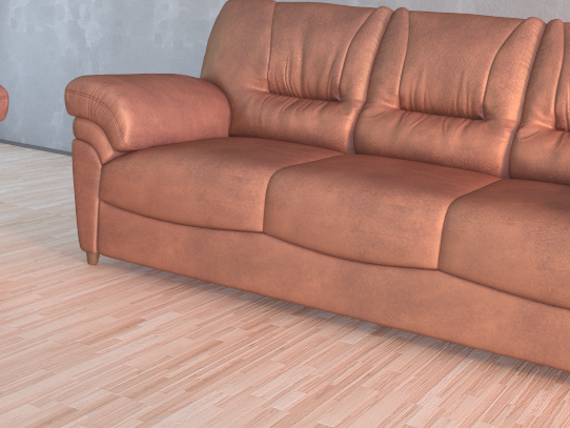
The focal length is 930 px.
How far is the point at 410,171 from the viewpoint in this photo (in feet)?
9.67

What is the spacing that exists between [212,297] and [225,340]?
0.39 metres

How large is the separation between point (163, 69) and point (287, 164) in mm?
2264

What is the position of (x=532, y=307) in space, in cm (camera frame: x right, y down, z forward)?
(66, 25, 251)

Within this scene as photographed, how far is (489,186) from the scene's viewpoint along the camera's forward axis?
2863 mm

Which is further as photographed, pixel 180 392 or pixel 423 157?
pixel 423 157

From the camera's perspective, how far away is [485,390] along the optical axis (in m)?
2.44

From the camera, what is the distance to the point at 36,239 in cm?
351

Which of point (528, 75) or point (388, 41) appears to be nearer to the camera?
point (528, 75)

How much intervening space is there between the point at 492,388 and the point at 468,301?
25 cm

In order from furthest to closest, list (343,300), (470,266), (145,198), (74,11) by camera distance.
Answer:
1. (74,11)
2. (145,198)
3. (343,300)
4. (470,266)

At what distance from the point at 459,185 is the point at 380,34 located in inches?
33.9

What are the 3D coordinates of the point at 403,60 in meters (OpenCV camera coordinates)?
(0.42, -0.54, 3.33)

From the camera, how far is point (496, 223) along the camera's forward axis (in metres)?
2.52

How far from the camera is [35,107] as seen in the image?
18.0ft

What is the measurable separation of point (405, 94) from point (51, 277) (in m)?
1.38

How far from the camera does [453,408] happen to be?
231 cm

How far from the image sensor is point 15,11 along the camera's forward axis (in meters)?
5.47

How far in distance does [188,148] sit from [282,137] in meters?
0.50

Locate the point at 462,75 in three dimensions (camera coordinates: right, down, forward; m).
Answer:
(0.60, -0.47, 3.22)

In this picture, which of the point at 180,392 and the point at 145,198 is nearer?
the point at 180,392

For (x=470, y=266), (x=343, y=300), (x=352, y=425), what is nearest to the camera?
(x=352, y=425)

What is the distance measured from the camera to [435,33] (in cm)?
331
